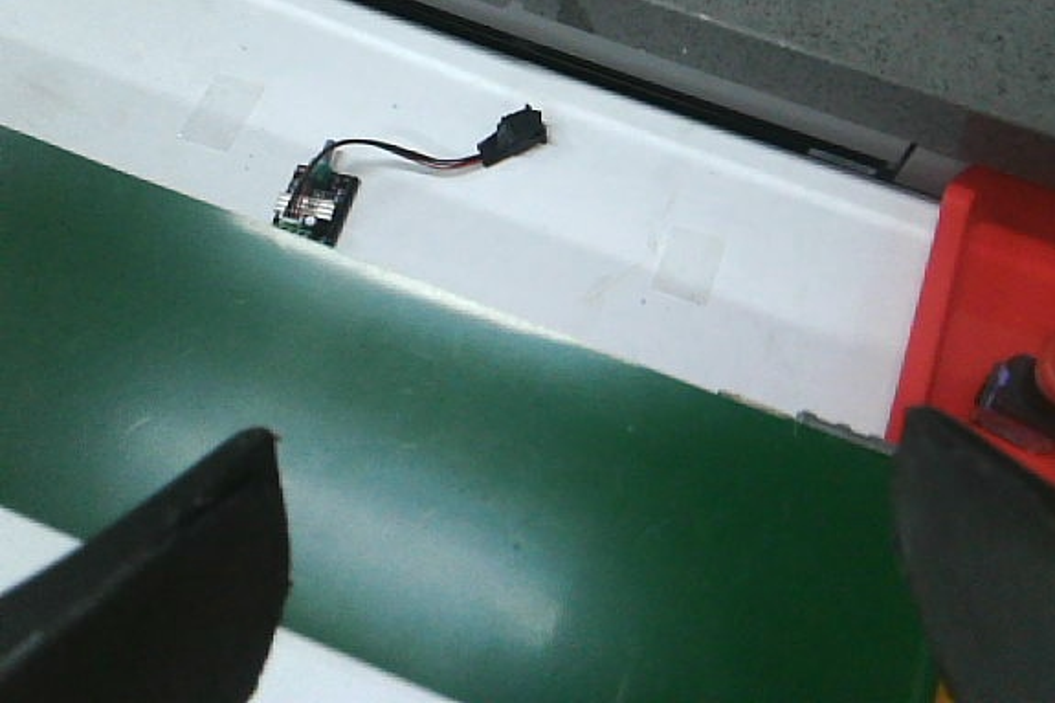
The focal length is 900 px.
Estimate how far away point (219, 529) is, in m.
0.09
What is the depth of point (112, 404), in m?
0.37
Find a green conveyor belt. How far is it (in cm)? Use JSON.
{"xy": [533, 518], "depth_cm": 35.4}
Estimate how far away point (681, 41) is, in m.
0.45
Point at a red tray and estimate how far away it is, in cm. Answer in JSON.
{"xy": [1030, 261], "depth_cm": 48.4}
